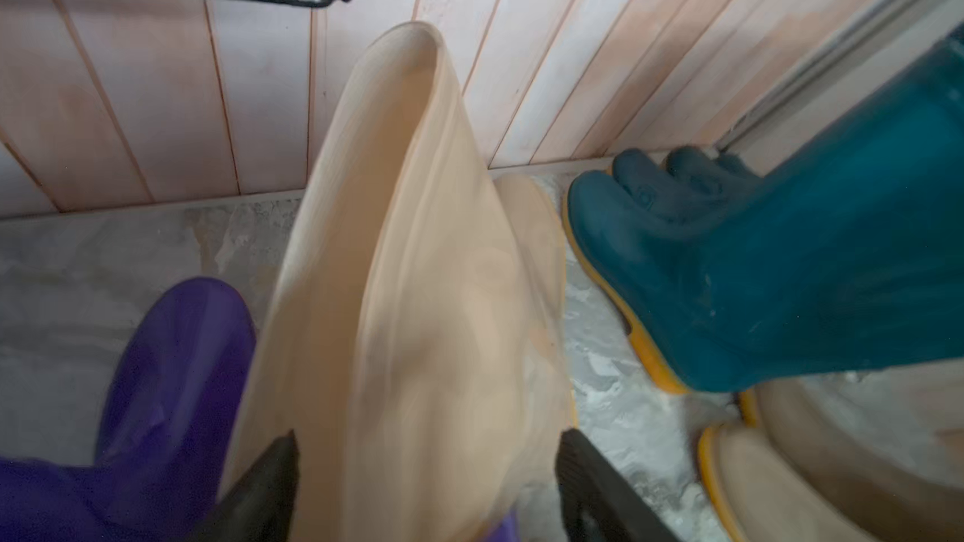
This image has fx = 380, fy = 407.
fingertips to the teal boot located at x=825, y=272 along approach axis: 6.3 inches
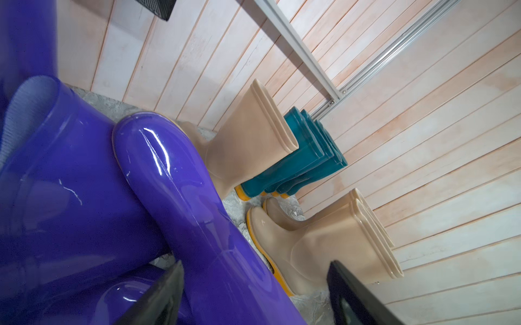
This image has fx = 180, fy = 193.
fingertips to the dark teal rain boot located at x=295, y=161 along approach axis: 14.2 inches
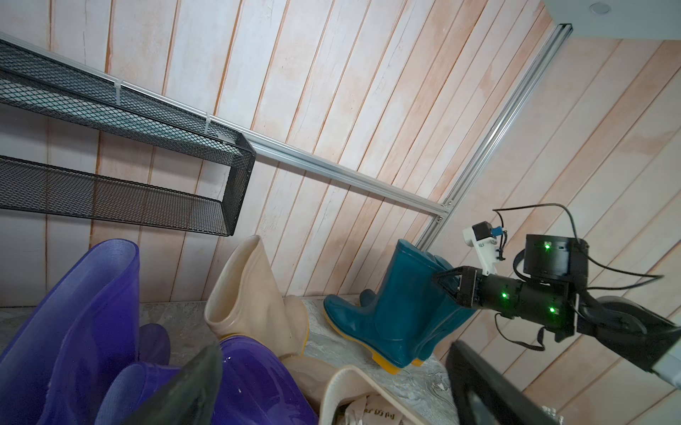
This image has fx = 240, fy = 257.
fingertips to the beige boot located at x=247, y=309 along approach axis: 6.5 inches
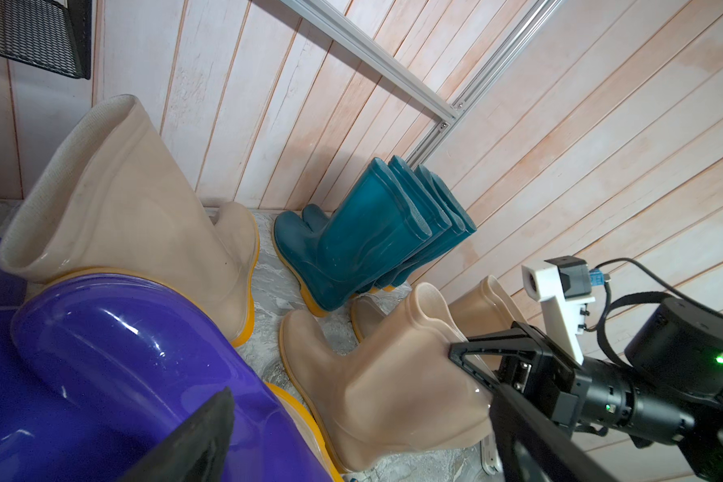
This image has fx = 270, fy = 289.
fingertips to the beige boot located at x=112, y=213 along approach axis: 4.4 inches
